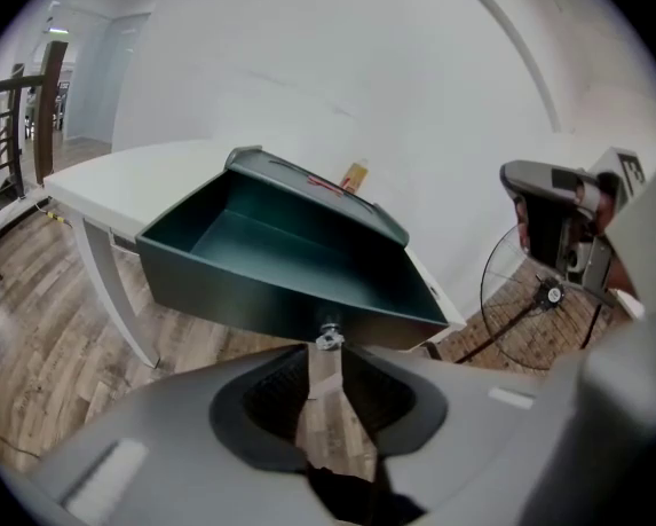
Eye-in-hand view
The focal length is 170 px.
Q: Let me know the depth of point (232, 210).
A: 7.2 in
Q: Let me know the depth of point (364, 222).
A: 8.1 in
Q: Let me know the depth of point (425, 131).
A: 22.5 in
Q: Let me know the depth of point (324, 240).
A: 9.0 in
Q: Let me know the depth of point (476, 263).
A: 42.9 in
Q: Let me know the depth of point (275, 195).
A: 7.1 in
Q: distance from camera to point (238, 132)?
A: 19.9 in
